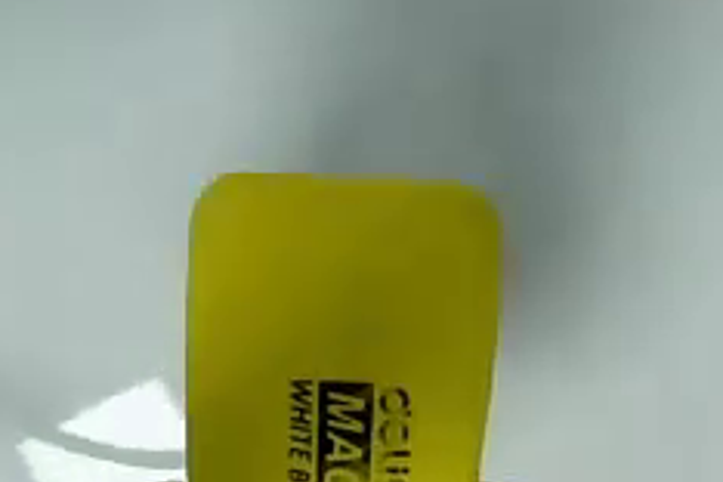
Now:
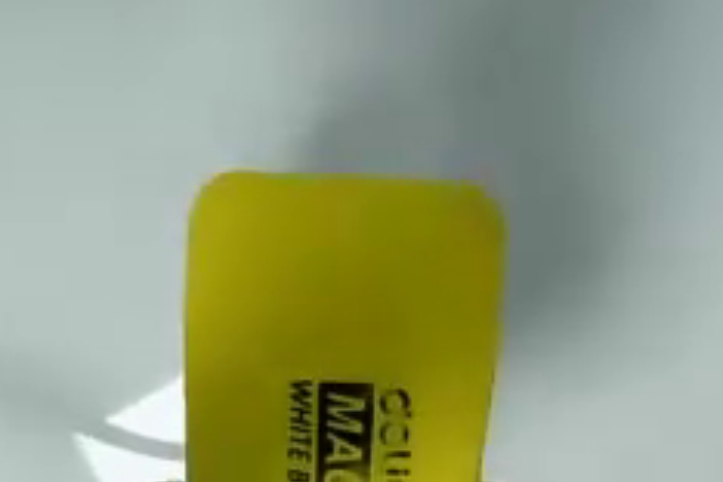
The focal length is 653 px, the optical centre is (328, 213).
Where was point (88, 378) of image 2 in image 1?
[43, 385]
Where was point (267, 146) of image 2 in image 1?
hidden
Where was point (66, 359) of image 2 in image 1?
[21, 374]
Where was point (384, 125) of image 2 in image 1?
hidden
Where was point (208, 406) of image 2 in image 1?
moved
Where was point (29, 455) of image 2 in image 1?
out of view
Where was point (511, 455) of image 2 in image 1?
out of view
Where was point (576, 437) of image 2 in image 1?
out of view
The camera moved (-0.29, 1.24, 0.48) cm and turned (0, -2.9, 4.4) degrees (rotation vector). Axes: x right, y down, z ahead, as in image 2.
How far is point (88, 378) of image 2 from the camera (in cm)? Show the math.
Same point in image 1: (43, 385)
Lens distortion: too large to triangulate
Estimated depth: about 17.8 cm
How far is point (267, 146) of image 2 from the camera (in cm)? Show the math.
Same point in image 1: hidden, so can't triangulate
Estimated depth: about 18.2 cm
